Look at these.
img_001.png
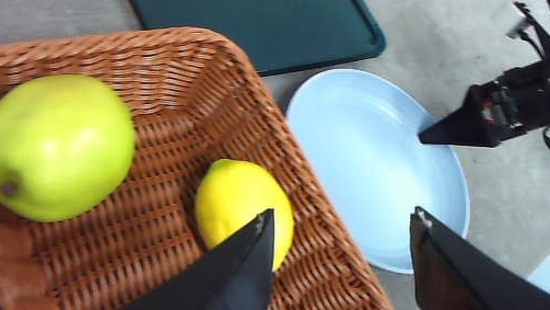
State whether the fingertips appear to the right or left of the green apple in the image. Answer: Right
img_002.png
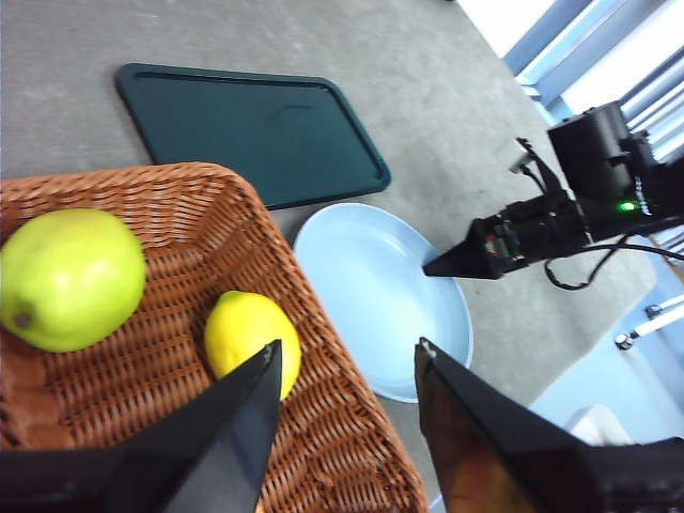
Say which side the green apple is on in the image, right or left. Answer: Left
